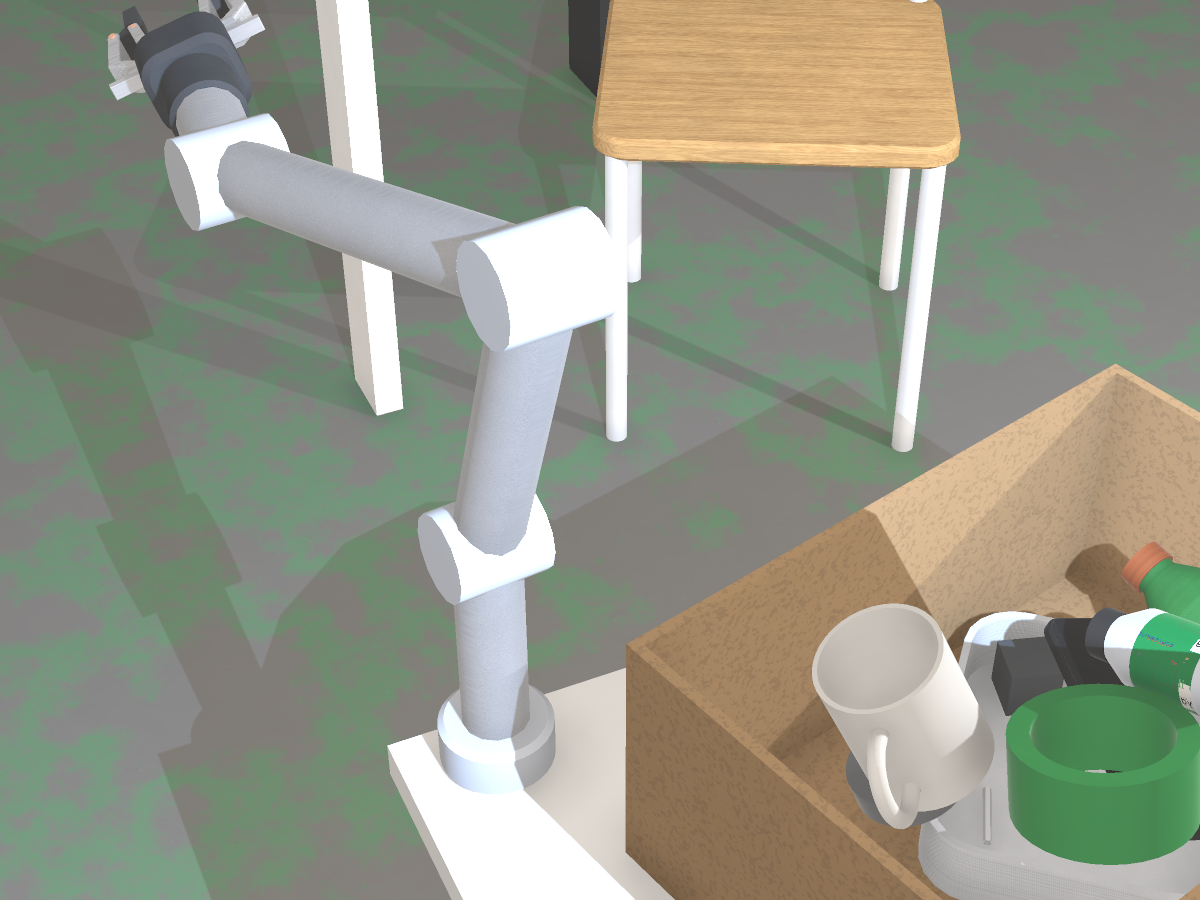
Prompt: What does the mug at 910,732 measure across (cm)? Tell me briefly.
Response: Approximately 7.2 centimetres.

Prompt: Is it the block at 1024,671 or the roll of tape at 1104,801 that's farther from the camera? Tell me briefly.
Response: Looks like the block.

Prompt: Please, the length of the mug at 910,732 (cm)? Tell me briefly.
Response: About 11.7 centimetres.

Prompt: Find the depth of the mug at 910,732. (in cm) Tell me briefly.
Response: About 104.9 centimetres.

